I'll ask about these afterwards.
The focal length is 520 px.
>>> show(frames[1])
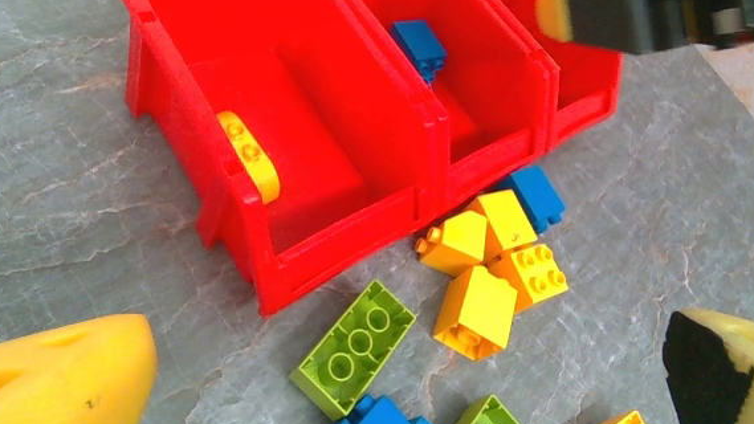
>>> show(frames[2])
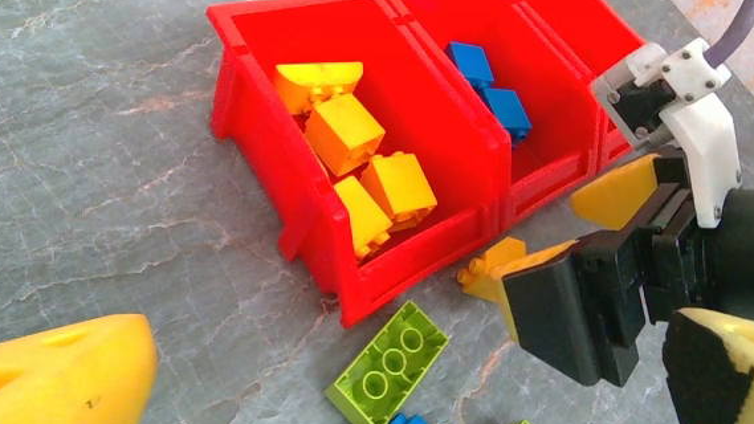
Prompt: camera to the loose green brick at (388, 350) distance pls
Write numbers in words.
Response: eleven inches

